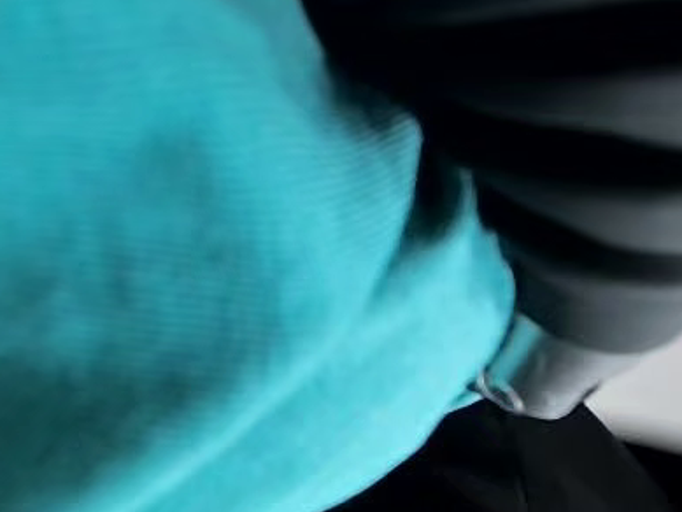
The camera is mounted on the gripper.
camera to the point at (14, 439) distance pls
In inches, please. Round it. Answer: Around 2 inches.
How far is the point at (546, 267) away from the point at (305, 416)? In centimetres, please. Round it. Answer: Around 4 centimetres.
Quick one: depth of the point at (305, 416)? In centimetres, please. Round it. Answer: Around 7 centimetres.
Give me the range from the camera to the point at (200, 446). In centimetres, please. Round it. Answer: Around 6 centimetres.
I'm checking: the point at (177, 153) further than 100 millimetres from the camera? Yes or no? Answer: No.
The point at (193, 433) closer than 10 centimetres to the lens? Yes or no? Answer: Yes.
